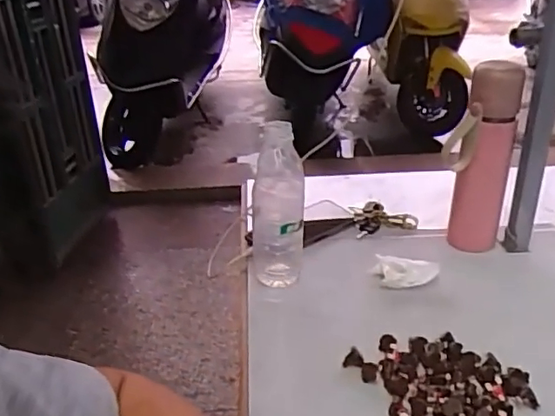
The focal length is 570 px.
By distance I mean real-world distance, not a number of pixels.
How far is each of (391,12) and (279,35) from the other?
1.827ft

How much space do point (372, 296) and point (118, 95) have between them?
2118 mm

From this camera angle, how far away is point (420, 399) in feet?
1.840

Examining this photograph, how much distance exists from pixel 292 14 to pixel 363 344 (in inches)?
88.77

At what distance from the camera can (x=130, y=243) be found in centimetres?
220.5

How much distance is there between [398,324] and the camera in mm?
684

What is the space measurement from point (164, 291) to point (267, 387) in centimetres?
135.2

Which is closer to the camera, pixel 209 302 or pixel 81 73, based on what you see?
pixel 209 302

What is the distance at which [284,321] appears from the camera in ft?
2.344

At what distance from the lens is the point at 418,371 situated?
610 millimetres

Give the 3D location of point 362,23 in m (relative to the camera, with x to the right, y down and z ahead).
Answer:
(0.408, -0.889, 2.734)

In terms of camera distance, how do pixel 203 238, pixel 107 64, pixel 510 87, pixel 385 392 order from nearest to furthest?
pixel 385 392 → pixel 510 87 → pixel 203 238 → pixel 107 64

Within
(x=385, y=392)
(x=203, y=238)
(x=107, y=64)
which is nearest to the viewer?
(x=385, y=392)

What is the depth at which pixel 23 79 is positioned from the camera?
5.704 feet

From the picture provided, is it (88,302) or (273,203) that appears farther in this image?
(88,302)

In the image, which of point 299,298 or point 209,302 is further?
point 209,302

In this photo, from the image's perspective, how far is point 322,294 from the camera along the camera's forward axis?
750 millimetres

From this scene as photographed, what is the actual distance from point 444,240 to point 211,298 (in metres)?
1.199

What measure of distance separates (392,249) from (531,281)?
0.190 m

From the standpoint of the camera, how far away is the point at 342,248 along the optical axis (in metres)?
0.830

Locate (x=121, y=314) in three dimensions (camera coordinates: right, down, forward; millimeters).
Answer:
(-505, 345, 1840)

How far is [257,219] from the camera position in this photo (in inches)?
28.96

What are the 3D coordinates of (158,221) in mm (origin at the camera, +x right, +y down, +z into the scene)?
(-474, 54, 2268)
